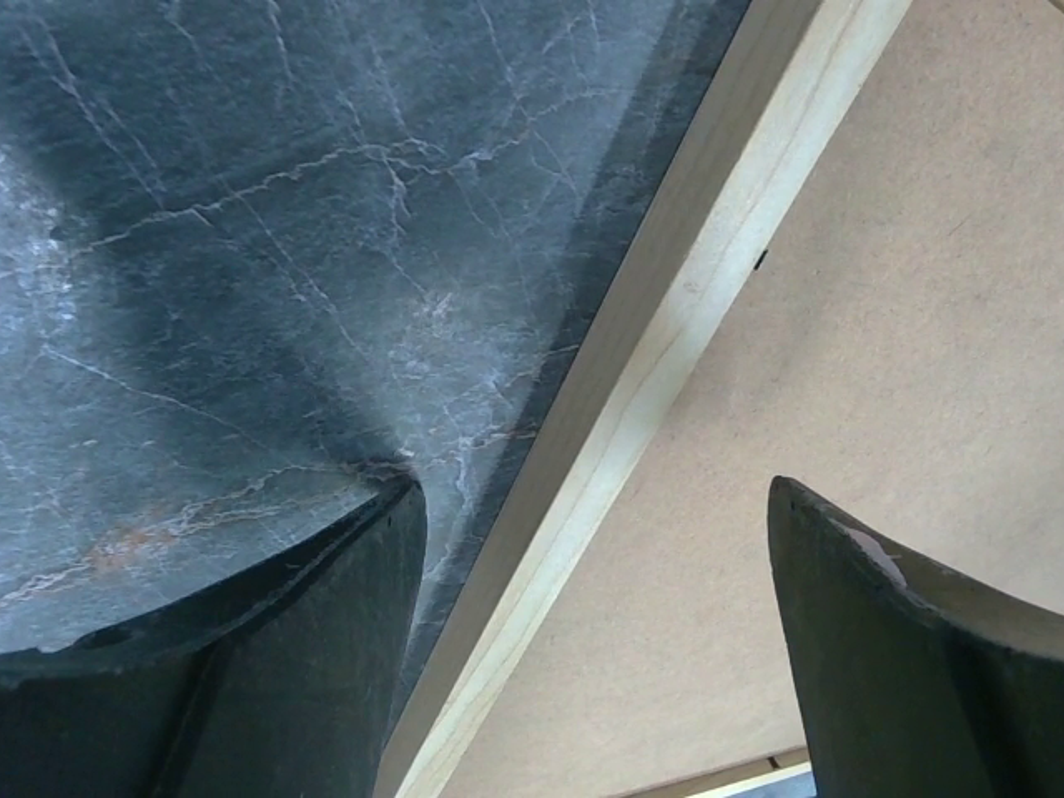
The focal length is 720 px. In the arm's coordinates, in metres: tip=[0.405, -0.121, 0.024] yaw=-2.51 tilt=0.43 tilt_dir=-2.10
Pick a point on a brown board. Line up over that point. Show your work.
Brown board: pixel (998, 358)
Going straight down, the gripper lands at: (587, 481)
Error right in the image ≈ 0.124 m
Error up in the image ≈ -0.009 m, ignoring height (the point only appears above the landing spot because of the viewpoint)
Image right, in the arm's axes = (cos(yaw), sin(yaw)) = (cos(-2.51), sin(-2.51)) = (-0.807, -0.590)
Image up, in the arm's axes = (-sin(yaw), cos(yaw)) = (0.590, -0.807)
Move = error right × image right + error up × image up = 0.124 × (-0.807, -0.590) + (-0.009) × (0.590, -0.807) = (-0.105, -0.066) m
Target = tip + move = (0.405, -0.121) + (-0.105, -0.066) = (0.300, -0.187) m
Distance to move = √((-0.105)² + (-0.066)²) = 0.124 m
Lined up already (within 0.02 m)? 0.124 ≥ 0.02, so no
